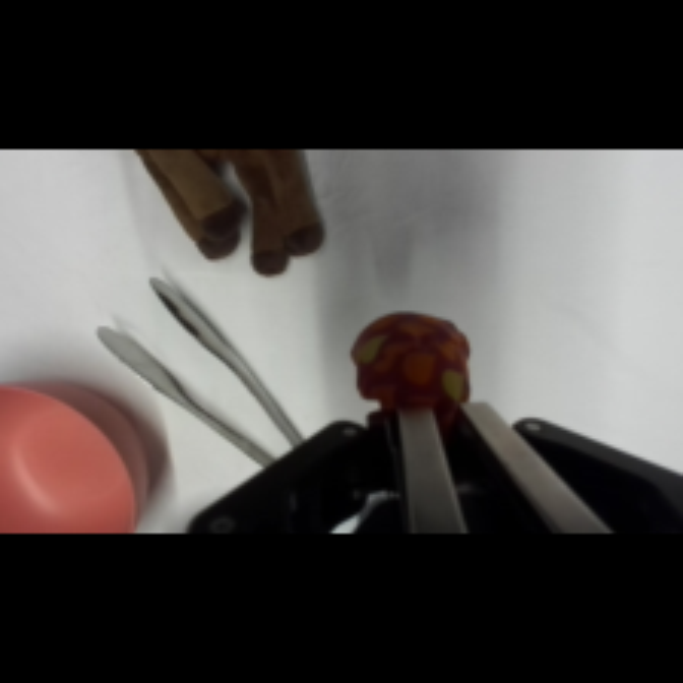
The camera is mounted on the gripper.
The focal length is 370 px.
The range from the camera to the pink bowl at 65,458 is 328 mm.
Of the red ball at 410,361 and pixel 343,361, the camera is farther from pixel 343,361.
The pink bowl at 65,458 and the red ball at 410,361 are 351 mm apart.
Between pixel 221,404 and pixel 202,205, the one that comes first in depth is pixel 202,205.
